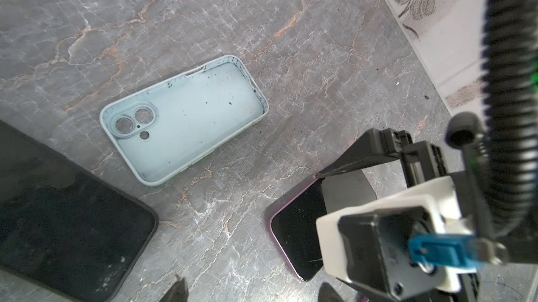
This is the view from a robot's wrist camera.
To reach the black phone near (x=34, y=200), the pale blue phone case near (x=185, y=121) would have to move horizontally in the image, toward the left.
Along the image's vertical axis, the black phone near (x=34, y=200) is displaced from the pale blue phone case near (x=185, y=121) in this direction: down.
